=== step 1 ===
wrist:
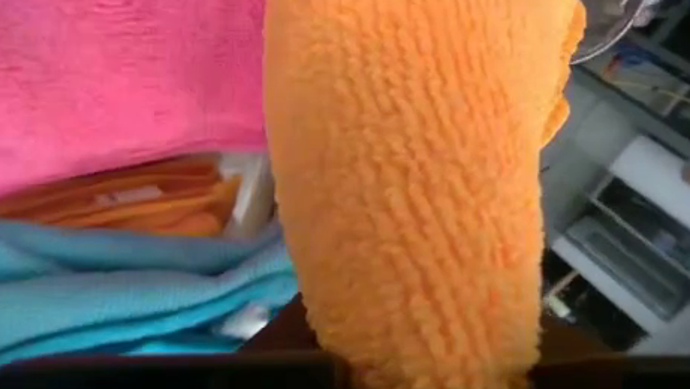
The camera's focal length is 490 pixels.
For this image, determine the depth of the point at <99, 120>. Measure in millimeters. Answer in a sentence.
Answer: The point at <99, 120> is at a depth of 139 millimeters.
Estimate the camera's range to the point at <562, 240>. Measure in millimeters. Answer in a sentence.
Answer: The point at <562, 240> is at a depth of 4483 millimeters.
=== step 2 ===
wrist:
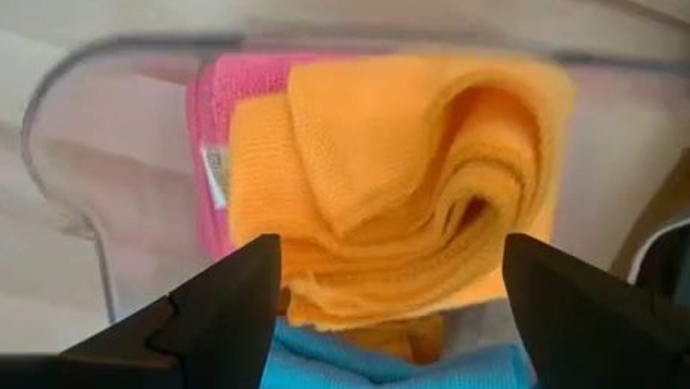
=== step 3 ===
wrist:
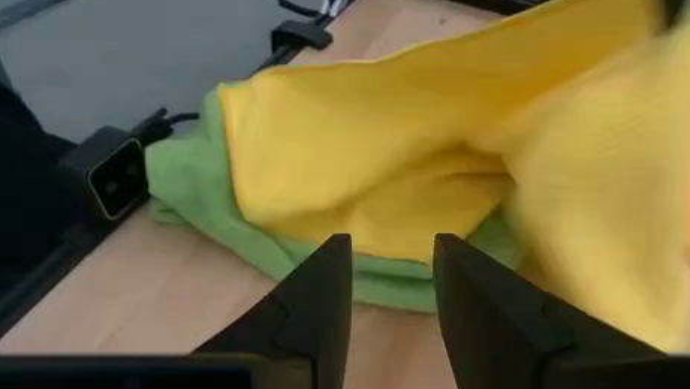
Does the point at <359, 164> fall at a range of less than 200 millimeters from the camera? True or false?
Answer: False
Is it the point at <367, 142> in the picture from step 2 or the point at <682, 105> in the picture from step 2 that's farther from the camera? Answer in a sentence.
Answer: For the point at <367, 142> in the picture from step 2 versus the point at <682, 105> in the picture from step 2, the deeper object is the point at <682, 105> in the picture from step 2.
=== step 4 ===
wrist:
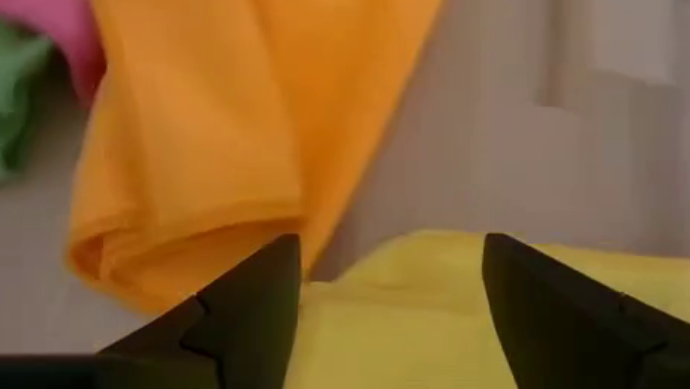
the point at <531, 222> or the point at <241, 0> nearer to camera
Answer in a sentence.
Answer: Between the point at <531, 222> and the point at <241, 0>, the lens is nearest to the point at <241, 0>.
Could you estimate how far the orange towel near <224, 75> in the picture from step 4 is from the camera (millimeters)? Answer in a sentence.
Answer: Looking through the camera, the orange towel near <224, 75> in the picture from step 4 is about 154 millimeters away.
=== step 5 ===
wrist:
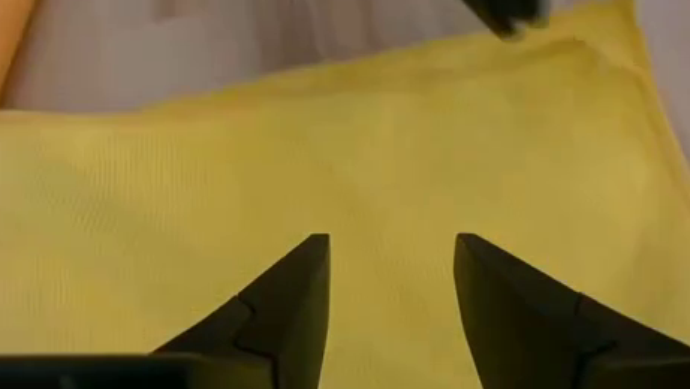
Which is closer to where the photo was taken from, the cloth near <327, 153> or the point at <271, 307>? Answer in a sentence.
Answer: Of the cloth near <327, 153> and the point at <271, 307>, the one in front from the camera's view is the point at <271, 307>.
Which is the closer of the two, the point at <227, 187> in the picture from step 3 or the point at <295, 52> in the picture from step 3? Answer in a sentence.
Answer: Of the point at <227, 187> in the picture from step 3 and the point at <295, 52> in the picture from step 3, nearest the camera position is the point at <227, 187> in the picture from step 3.
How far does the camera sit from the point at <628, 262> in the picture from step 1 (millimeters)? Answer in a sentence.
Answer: Relative to the camera, the point at <628, 262> in the picture from step 1 sits at a depth of 4232 millimeters.
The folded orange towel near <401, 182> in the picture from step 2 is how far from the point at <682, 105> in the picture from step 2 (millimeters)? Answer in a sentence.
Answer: In the real scene, the point at <682, 105> in the picture from step 2 and the folded orange towel near <401, 182> in the picture from step 2 are separated by 142 millimeters, point to point.
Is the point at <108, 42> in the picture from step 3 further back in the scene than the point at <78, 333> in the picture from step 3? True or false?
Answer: True
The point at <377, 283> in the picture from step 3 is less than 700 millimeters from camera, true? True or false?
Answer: True
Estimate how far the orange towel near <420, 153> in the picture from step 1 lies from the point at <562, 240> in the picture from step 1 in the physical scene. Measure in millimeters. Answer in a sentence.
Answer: The vector from the point at <562, 240> in the picture from step 1 to the orange towel near <420, 153> in the picture from step 1 has a length of 4872 millimeters.
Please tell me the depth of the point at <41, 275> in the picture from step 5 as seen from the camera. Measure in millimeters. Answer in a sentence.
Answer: The camera is separated from the point at <41, 275> in the picture from step 5 by 192 millimeters.
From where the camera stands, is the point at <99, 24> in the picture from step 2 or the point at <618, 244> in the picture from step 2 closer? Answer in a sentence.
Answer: Between the point at <99, 24> in the picture from step 2 and the point at <618, 244> in the picture from step 2, the one closer to the camera is the point at <99, 24> in the picture from step 2.
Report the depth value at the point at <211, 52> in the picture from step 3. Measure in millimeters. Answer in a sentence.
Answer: The camera's distance to the point at <211, 52> in the picture from step 3 comes out to 1748 millimeters.
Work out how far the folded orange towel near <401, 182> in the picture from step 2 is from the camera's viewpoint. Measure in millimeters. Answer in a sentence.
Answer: From where the picture was taken, the folded orange towel near <401, 182> in the picture from step 2 is about 180 millimeters away.
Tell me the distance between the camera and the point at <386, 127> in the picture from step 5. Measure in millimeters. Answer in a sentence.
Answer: Along the camera's viewing axis, the point at <386, 127> in the picture from step 5 is 200 millimeters out.
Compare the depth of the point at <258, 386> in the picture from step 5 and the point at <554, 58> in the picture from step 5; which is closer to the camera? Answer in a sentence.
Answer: The nearer to the camera, of the point at <258, 386> in the picture from step 5 and the point at <554, 58> in the picture from step 5, is the point at <258, 386> in the picture from step 5.
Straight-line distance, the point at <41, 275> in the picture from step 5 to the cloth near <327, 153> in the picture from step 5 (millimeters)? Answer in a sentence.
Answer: Going straight from the point at <41, 275> in the picture from step 5 to the cloth near <327, 153> in the picture from step 5 covers 121 millimeters.
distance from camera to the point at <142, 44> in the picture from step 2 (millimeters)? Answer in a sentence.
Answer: The z-distance from the camera to the point at <142, 44> in the picture from step 2 is 199 millimeters.
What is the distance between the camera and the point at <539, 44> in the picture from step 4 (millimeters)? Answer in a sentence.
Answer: In camera coordinates, the point at <539, 44> in the picture from step 4 has a depth of 212 millimeters.
